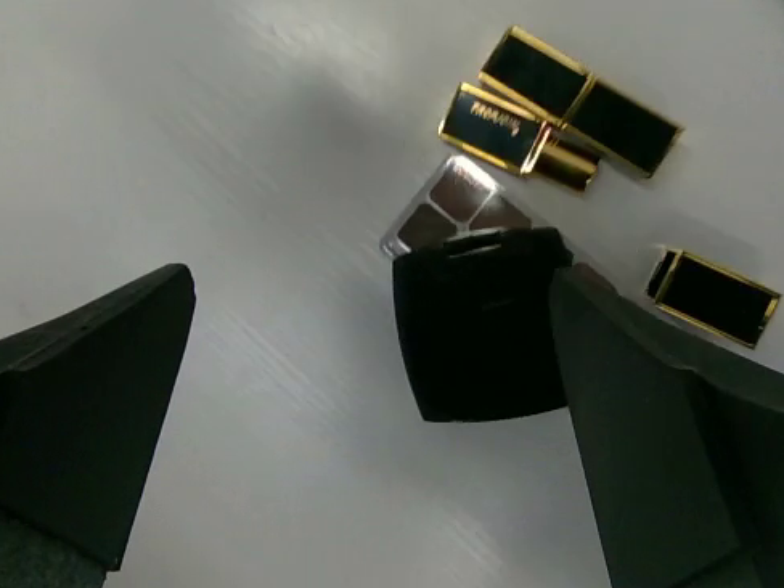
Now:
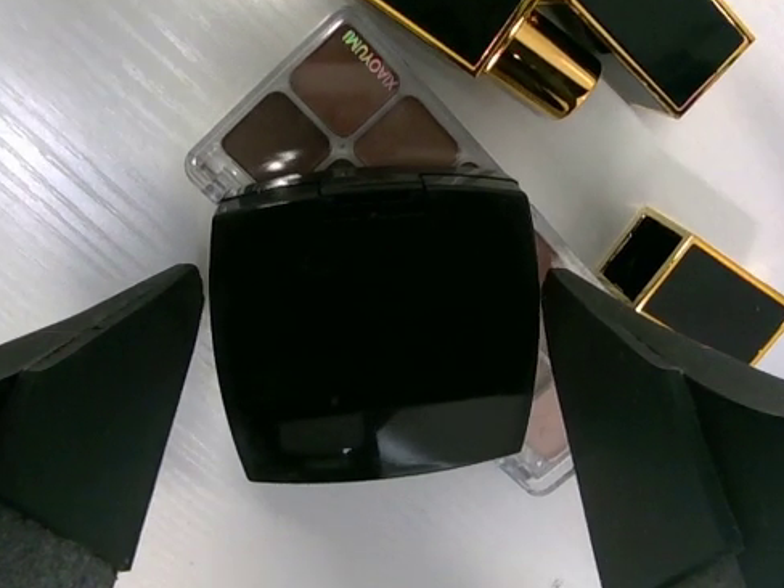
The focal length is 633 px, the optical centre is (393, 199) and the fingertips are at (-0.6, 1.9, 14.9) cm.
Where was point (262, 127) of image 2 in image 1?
[419, 224]
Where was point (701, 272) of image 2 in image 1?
[695, 274]
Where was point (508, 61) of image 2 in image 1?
[543, 166]
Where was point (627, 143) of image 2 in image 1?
[639, 204]
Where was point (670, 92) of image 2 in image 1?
[640, 164]
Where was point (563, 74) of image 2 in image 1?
[574, 167]
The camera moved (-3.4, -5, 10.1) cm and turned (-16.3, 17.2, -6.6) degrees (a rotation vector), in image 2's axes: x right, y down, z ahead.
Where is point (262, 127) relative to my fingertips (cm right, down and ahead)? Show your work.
Same point in image 1: (419, 224)
Lens distortion: small
Corrected for the turn = (419, 224) rotated by (16.3, -17.2, 6.6) degrees = (230, 29)
Parallax in y = 29 - 127 = -98 px
Pixels from centre = 29 - 199 = -170 px
Depth = (focal length * move down - pixels from centre * move ahead) / parallax = (633 * (-5) - (-170) * 10.1) / (-98) = (-3165 - (-1717)) / (-98) = -1448 / (-98) = 14.8 cm
Right of the camera = (x - centre x) * depth / focal length = (262 - 393) * 14.8 / 633 = -3.1 cm
Down from the camera = (y - centre y) * depth / focal length = (127 - 199) * 14.8 / 633 = -1.7 cm
From the fingertips = (right, down, depth) - fingertips = (-3.1, -1.7, 14.8) - (-0.6, 1.9, 14.9) = (-2.5, -3.6, -0.1) cm
Between the fingers? no
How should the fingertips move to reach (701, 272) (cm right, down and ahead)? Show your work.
Same point in image 1: (695, 274)
Lens distortion: small
Corrected for the turn = (695, 274) rotated by (16.3, -17.2, 6.6) degrees = (485, 114)
Parallax in x = 485 - 701 = -216 px
Pixels from centre = 485 - 393 = 92 px
Depth = (focal length * move right - pixels from centre * move ahead) / parallax = (633 * (-3.4) - 92 * 10.1) / (-216) = (-2152.2 - 929.2) / (-216) = -3081.4 / (-216) = 14.3 cm
Right of the camera = (x - centre x) * depth / focal length = (701 - 393) * 14.3 / 633 = 7.0 cm
Down from the camera = (y - centre y) * depth / focal length = (272 - 199) * 14.3 / 633 = 1.6 cm
From the fingertips = (right, down, depth) - fingertips = (7.0, 1.6, 14.3) - (-0.6, 1.9, 14.9) = (7.6, -0.3, -0.6) cm
Between the fingers? no
